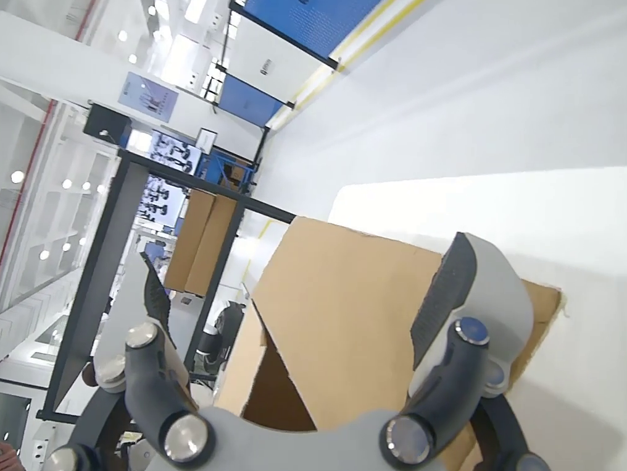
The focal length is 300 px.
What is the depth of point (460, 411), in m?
0.061
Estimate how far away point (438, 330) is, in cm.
8.0
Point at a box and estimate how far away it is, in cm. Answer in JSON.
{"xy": [209, 214], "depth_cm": 83.1}
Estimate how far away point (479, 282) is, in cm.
8.0
